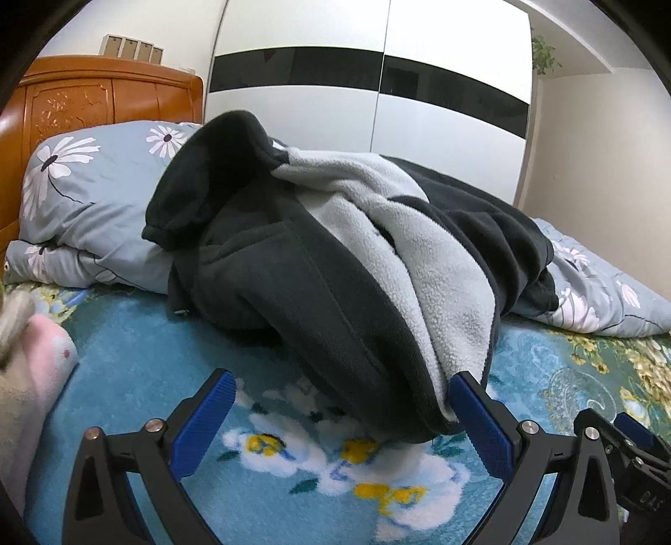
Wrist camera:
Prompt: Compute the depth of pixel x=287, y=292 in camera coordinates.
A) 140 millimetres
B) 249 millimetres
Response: A) 140 millimetres

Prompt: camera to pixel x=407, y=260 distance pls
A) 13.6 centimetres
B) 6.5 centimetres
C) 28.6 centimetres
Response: A) 13.6 centimetres

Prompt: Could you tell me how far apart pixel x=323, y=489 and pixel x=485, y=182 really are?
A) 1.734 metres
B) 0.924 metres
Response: A) 1.734 metres

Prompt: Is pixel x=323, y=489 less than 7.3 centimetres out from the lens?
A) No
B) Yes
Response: A) No

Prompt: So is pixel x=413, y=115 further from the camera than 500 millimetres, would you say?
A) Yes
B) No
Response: A) Yes

